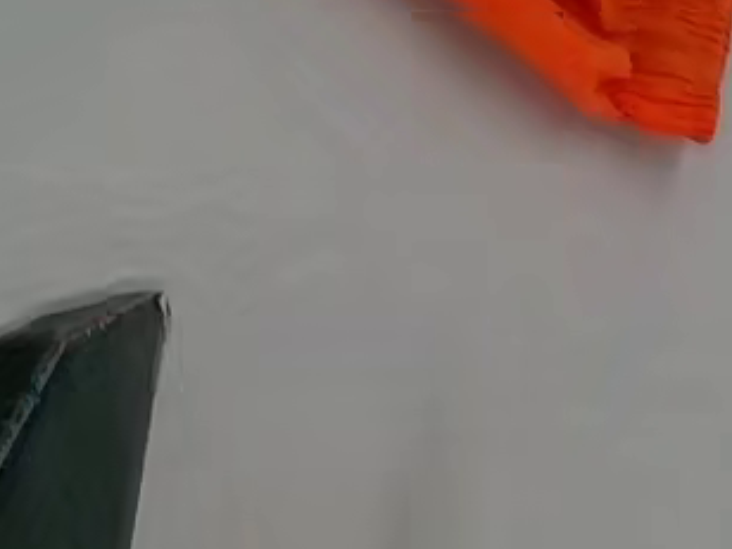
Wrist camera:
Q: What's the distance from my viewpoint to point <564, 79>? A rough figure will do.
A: Around 23 cm.
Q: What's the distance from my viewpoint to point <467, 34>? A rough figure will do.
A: Around 23 cm.
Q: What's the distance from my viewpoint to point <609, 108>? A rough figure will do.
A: Around 24 cm.
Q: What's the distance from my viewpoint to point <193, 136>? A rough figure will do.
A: Around 18 cm.
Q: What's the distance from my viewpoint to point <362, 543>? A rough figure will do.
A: Around 18 cm.
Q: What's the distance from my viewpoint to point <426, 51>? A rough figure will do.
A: Around 22 cm.
